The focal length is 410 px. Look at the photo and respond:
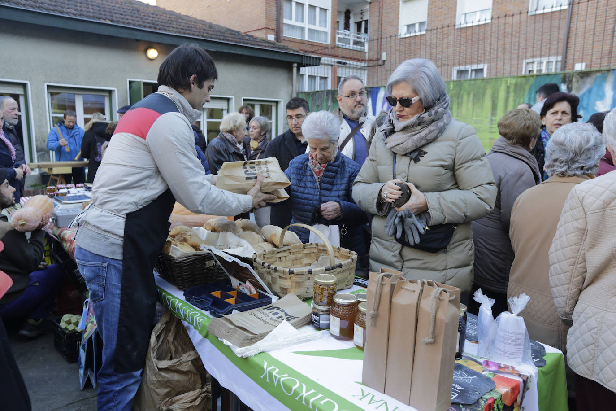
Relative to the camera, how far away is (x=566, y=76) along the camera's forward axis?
772cm

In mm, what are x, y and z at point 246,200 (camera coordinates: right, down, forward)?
(-338, -26, 2264)

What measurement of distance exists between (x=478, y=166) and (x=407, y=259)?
0.61m

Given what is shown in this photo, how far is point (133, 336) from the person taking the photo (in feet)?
6.73

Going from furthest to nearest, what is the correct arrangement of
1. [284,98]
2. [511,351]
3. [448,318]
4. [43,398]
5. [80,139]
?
1. [284,98]
2. [80,139]
3. [43,398]
4. [511,351]
5. [448,318]

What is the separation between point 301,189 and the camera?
2865 mm

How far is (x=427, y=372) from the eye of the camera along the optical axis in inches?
44.9

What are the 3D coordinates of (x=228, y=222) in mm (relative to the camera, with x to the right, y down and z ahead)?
(-519, 110, 2691)

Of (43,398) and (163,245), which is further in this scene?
(43,398)

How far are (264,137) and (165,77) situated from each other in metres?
3.93

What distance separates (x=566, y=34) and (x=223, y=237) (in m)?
11.0

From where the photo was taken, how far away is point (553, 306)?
200 centimetres

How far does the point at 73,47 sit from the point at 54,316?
22.8ft

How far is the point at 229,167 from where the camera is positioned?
7.91 feet

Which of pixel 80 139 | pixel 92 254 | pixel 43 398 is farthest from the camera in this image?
pixel 80 139

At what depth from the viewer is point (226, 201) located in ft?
6.93

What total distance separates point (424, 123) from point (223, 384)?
5.20 ft

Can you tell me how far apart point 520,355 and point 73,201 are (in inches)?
166

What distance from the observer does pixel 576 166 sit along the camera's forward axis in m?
2.03

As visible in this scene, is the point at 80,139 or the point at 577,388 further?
the point at 80,139

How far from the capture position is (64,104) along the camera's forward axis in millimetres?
8875

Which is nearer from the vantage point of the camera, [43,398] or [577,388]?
[577,388]

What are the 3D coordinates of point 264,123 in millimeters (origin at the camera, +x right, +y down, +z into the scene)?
(-622, -1171, 5840)
